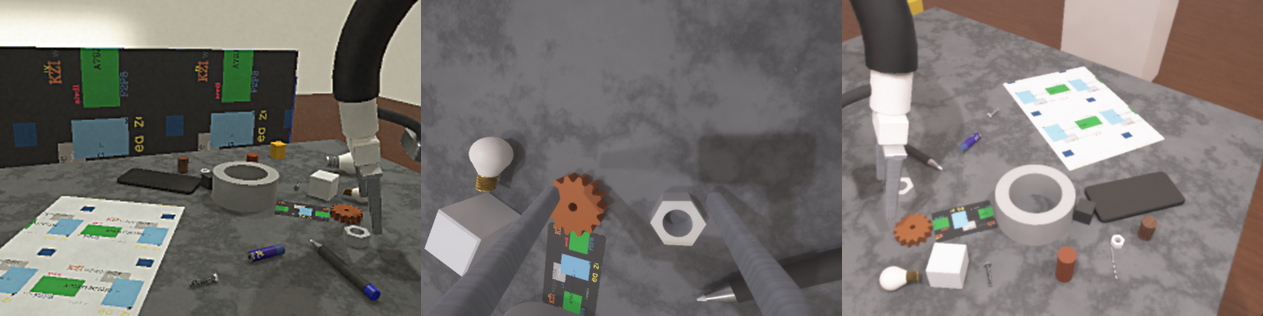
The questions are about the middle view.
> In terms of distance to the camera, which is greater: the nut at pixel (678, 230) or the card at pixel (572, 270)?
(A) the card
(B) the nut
(A)
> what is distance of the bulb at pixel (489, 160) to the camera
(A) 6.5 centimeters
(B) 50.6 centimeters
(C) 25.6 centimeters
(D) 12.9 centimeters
(D)
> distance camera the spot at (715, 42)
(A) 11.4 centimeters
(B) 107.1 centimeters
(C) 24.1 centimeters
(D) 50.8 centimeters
(A)
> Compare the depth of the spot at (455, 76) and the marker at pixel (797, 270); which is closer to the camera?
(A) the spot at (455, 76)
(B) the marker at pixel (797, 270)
(B)
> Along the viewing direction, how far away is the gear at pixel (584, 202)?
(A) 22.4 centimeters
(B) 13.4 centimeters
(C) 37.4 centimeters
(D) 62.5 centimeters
(B)
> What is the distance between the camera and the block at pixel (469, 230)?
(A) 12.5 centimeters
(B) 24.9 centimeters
(A)
